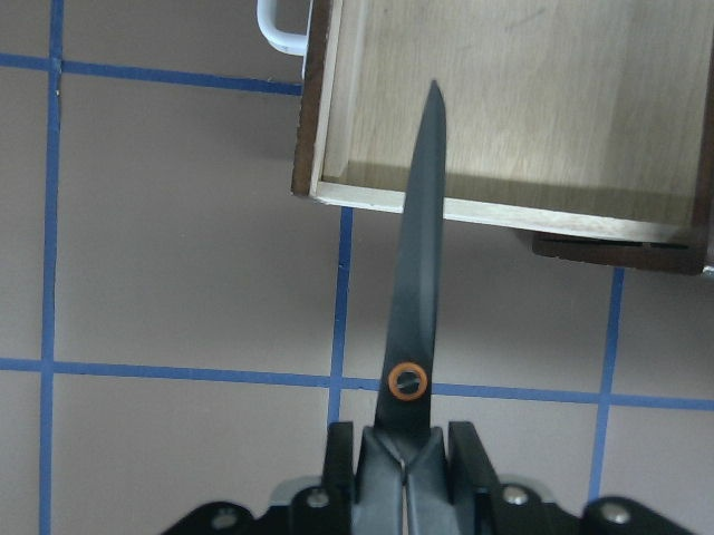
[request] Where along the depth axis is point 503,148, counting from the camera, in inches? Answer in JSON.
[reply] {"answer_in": 12.3}
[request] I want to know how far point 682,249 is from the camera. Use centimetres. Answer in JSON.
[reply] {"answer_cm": 25.0}
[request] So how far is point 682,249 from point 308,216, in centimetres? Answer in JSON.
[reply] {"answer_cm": 27.2}
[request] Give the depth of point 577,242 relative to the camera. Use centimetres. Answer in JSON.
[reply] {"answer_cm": 35.3}
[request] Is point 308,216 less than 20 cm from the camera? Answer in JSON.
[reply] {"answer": false}
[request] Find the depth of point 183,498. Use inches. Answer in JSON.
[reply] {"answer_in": 17.6}
